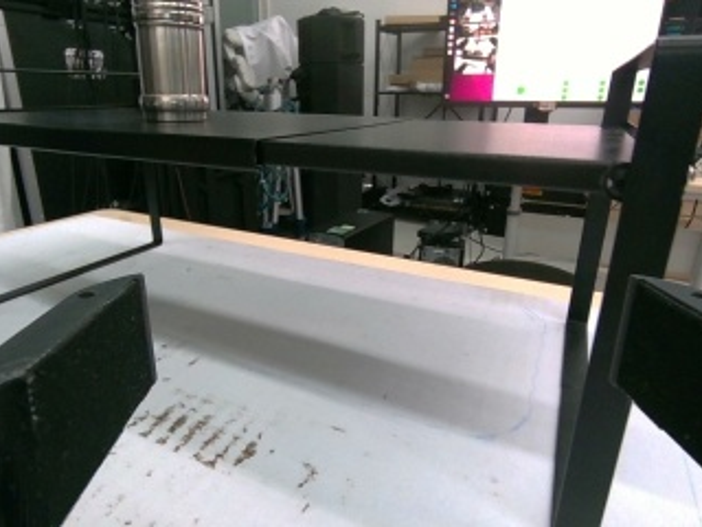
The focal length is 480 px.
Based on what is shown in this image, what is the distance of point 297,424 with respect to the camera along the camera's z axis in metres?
0.251

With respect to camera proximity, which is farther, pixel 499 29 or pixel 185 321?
pixel 499 29

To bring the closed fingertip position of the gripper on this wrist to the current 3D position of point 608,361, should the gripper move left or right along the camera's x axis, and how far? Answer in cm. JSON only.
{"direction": "right", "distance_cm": 7.5}

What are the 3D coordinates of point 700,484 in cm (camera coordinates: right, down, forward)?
(15.8, 10.0, 21.9)

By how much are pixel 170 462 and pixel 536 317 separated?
0.919 ft

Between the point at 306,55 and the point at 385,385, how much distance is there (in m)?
2.391

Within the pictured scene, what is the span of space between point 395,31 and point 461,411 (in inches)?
123.25

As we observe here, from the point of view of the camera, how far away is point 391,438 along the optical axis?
24.3 centimetres

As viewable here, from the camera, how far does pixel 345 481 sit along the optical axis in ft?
0.705

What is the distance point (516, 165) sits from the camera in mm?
158

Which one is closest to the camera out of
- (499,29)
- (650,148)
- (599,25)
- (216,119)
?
(650,148)

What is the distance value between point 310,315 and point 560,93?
4.574 ft

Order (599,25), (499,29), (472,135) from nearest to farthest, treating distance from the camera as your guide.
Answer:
(472,135), (599,25), (499,29)

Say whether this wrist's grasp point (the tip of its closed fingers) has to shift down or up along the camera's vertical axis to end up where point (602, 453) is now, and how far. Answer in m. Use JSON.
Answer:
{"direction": "down", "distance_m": 0.059}

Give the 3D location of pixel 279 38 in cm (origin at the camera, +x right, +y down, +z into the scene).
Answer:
(-40.0, -126.2, 265.0)

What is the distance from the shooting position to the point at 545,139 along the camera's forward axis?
21.5 centimetres

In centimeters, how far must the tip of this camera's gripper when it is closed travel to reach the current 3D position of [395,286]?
31.8

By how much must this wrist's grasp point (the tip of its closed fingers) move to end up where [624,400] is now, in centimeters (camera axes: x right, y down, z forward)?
(8.3, 3.8, 4.3)

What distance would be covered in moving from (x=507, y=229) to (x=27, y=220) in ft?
5.818

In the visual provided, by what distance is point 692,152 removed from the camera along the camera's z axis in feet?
0.425

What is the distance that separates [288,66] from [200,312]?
253.6cm

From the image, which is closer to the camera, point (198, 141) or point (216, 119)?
point (198, 141)

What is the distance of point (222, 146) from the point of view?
200mm

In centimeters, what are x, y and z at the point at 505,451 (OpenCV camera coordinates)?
(7.6, 9.2, 23.6)

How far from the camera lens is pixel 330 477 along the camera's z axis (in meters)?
0.217

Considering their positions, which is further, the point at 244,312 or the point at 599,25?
the point at 599,25

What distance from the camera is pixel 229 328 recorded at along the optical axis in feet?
1.147
